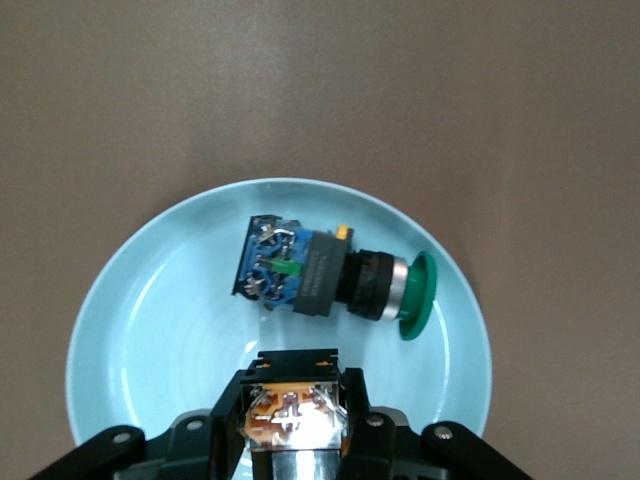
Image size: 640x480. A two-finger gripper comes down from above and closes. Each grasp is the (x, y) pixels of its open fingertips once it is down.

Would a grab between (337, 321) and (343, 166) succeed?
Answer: Yes

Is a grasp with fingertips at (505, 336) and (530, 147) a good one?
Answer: No

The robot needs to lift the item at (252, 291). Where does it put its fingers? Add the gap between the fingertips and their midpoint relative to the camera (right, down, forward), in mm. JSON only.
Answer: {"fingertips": [[280, 152], [283, 324]], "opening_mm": 75, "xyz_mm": [-18, -1, 168]}

